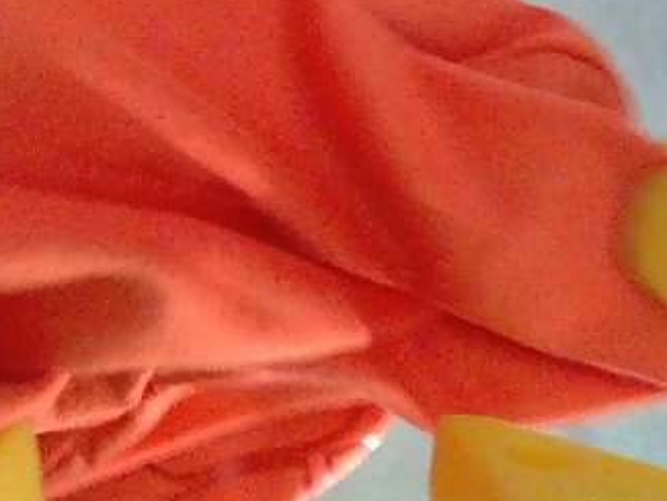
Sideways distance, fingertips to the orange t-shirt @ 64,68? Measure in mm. left by 20
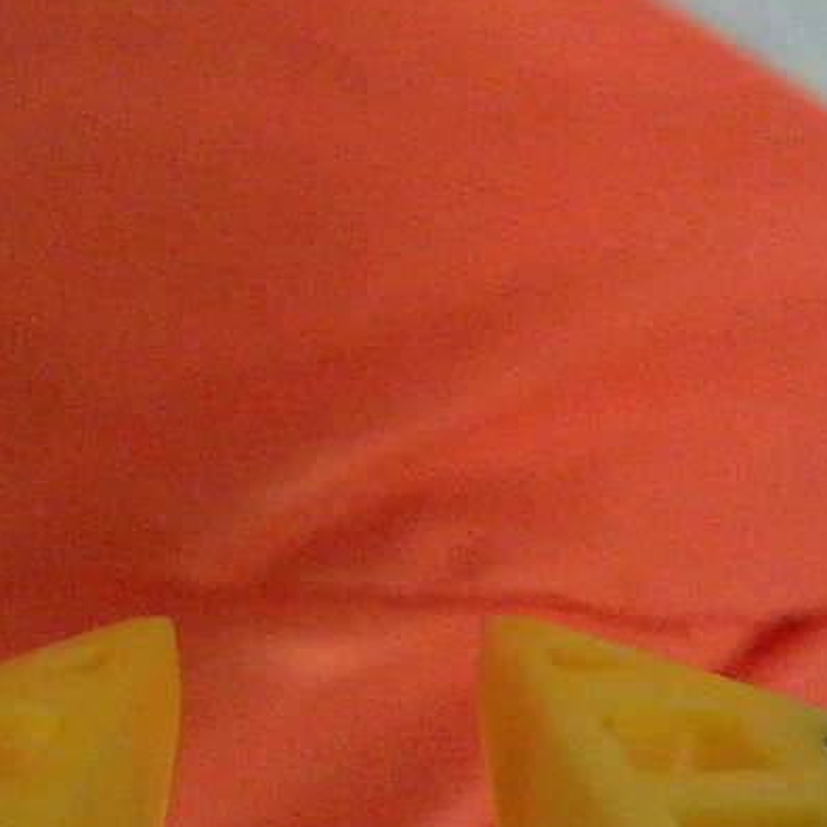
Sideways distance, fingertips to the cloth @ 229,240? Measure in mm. left by 12
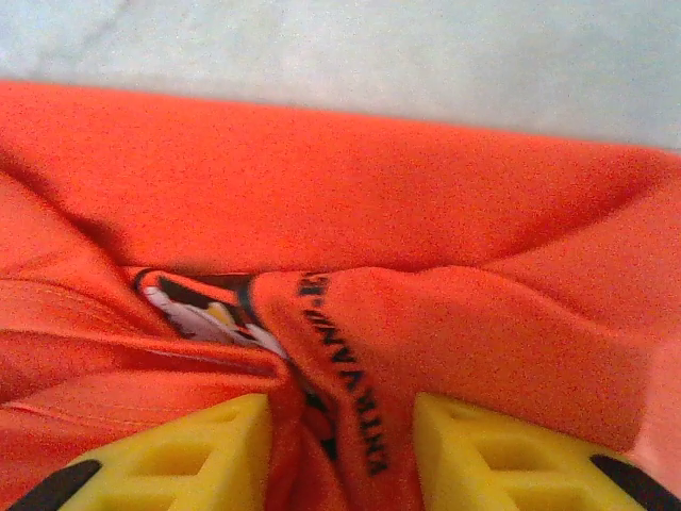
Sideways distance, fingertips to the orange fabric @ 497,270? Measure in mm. right by 28
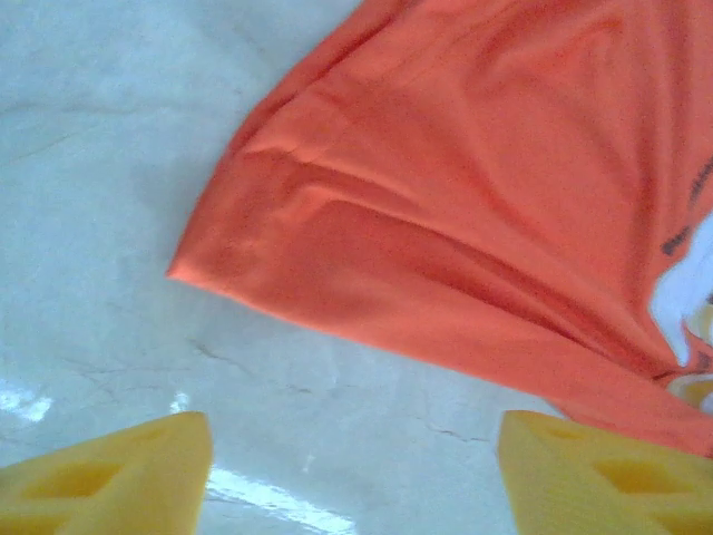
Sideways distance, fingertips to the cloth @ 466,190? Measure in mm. right by 45
